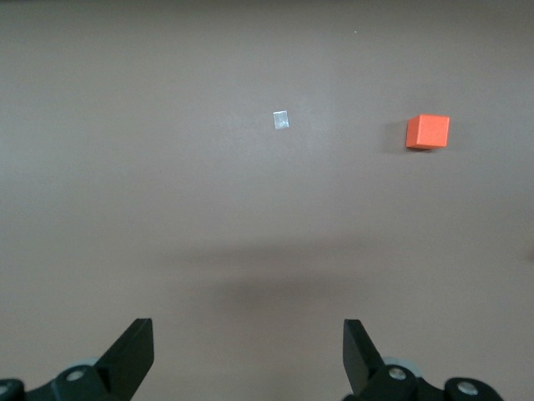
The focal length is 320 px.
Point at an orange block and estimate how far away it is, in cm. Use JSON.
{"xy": [427, 129], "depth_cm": 51.6}
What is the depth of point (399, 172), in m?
0.57
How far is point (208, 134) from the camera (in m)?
0.57
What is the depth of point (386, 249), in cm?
58.7
